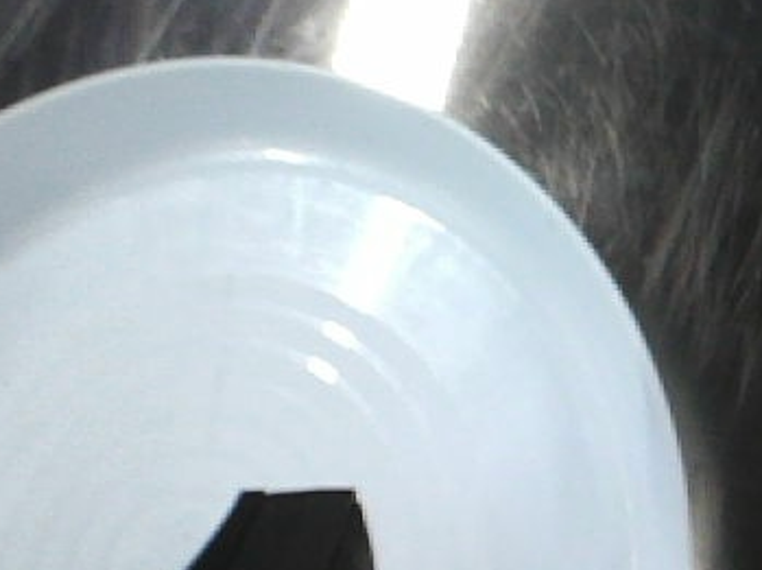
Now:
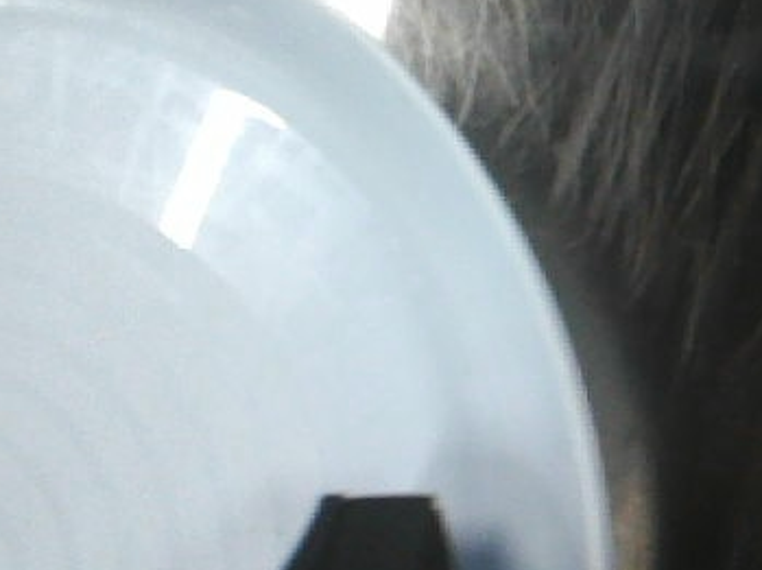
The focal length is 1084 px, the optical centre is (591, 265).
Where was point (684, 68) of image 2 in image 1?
[737, 204]
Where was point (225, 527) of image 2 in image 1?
[403, 531]
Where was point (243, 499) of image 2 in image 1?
[416, 511]
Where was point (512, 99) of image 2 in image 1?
[612, 225]
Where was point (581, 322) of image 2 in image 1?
[663, 385]
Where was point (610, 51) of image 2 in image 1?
[683, 191]
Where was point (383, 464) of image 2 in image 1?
[518, 486]
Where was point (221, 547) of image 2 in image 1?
[400, 545]
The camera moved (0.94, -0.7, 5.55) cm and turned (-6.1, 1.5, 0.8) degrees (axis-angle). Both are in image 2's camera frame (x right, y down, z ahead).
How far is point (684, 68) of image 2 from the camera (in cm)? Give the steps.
In image 1: (737, 204)
Lens distortion: small
With the camera's turn undone = (737, 204) rotated by (6.1, -1.5, -0.8) degrees = (708, 86)
Parallax in x = 708 − 684 = 24 px
Pixels from centre = 708 − 591 = 117 px
Depth = (focal length × move right − pixels from centre × move ahead) ÷ parallax = (1084 × 0.94 − 117 × 5.55) ÷ 24 = (1018.96 − 649.35) ÷ 24 = 369.61 ÷ 24 = 15.4 cm
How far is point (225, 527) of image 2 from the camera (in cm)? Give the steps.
In image 1: (403, 531)
Lens distortion: small
With the camera's turn undone = (403, 531) rotated by (6.1, -1.5, -0.8) degrees = (381, 415)
Parallax in x = 381 − 225 = 156 px
Pixels from centre = 381 − 591 = -210 px
Depth = (focal length × move right − pixels from centre × move ahead) ÷ parallax = (1084 × 0.94 − (-210) × 5.55) ÷ 156 = (1018.96 − (-1165.5)) ÷ 156 = 2184.46 ÷ 156 = 14.0 cm
